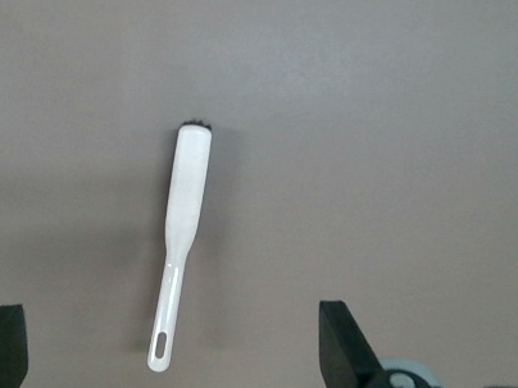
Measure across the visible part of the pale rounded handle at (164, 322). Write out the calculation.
Real size ≈ 12.6 cm
Endpoints: (157, 370), (174, 264)
Size in the image = √((174 - 157)² + (370 - 264)²) = 107 px
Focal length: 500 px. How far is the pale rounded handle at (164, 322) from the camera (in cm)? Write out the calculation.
Distance = focal length × real size / size in the image = 500 × 12.6 / 107 = 58.9 cm
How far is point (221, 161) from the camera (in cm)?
62.6
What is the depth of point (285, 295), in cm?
63.3
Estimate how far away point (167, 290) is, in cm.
58.9
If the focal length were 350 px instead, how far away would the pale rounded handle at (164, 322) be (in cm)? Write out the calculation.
Distance = focal length × real size / size in the image = 350 × 12.6 / 107 = 41.2 cm
